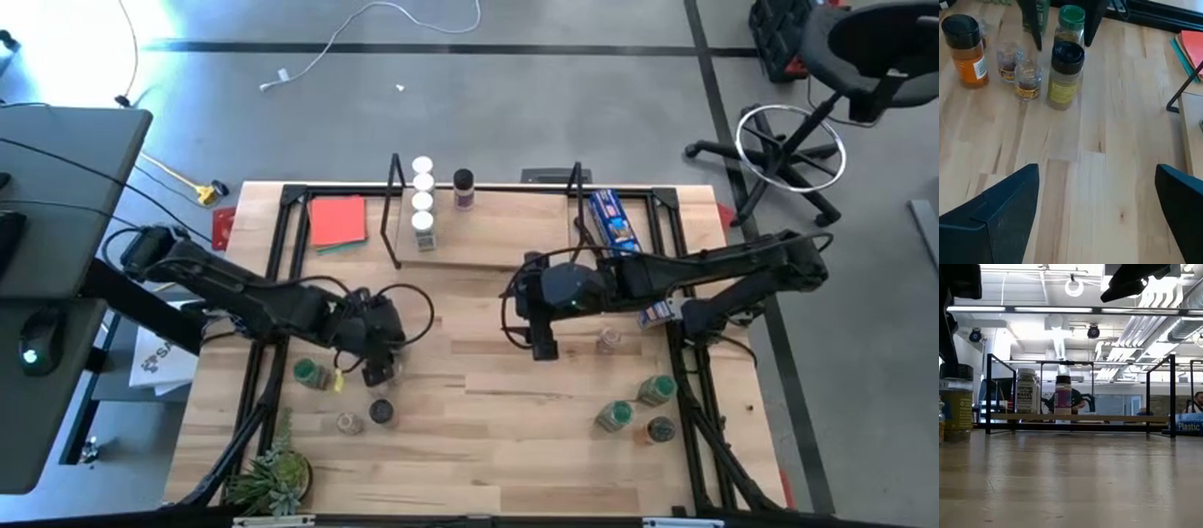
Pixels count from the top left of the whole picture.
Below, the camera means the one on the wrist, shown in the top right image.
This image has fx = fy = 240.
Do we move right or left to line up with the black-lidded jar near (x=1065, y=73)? left
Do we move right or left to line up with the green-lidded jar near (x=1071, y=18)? left
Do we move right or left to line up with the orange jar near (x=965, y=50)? left
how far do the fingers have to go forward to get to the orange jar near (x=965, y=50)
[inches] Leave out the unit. 9.2
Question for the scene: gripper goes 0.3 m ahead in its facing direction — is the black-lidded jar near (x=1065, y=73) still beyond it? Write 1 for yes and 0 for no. 0
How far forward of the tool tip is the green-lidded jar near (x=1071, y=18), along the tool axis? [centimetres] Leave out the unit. 28.4
